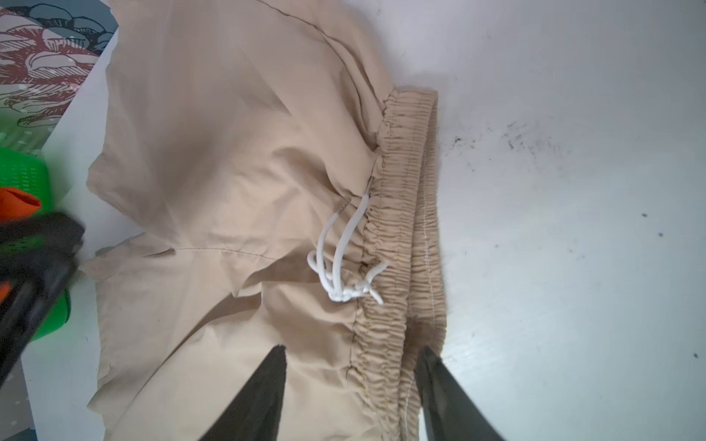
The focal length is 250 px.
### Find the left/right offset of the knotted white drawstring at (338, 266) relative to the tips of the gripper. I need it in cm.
0.8 left

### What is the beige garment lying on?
The beige garment is lying on a white surface.

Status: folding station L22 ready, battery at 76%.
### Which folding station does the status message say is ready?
L22

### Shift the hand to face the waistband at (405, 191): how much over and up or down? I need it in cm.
4.2 right, then 1.9 up

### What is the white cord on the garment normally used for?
Tightening the waist

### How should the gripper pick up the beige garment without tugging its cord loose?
Pinch the fabric, not the cord

